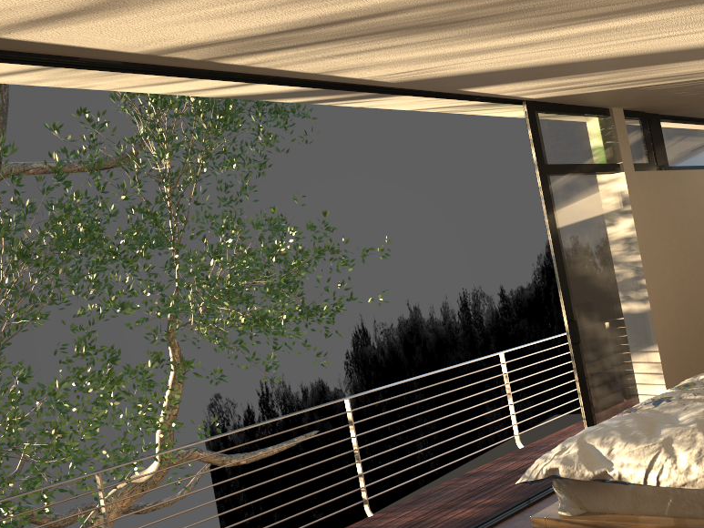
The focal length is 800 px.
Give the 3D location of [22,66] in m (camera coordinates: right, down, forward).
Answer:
(-1.32, -0.80, 3.43)

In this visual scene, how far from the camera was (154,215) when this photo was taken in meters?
8.61

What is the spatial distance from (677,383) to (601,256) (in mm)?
1273

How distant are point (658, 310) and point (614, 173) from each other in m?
1.10

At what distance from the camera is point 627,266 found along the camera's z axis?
580 cm

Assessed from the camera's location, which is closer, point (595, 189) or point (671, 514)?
point (671, 514)

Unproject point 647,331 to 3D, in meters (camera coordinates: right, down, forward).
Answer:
(2.22, 0.51, 5.85)

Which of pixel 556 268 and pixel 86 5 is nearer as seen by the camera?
pixel 86 5

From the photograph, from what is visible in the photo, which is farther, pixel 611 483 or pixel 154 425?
pixel 154 425

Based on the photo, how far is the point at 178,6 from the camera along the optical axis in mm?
2586

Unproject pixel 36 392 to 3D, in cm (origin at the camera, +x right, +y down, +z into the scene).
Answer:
(-241, 99, 648)

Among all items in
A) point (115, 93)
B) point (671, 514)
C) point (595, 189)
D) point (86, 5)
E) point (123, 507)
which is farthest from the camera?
point (123, 507)

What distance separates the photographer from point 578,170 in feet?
18.2

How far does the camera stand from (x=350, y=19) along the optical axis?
284 centimetres

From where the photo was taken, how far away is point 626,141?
601 cm

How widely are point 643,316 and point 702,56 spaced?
244cm

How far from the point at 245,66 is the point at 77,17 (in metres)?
1.04

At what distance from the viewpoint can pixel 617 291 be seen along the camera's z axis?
566cm

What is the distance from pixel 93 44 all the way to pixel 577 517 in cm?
270

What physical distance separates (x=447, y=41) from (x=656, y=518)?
2.12m

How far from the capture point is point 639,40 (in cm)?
343

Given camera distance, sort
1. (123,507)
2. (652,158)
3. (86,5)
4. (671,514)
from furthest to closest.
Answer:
(123,507), (652,158), (671,514), (86,5)

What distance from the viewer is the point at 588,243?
5.50m
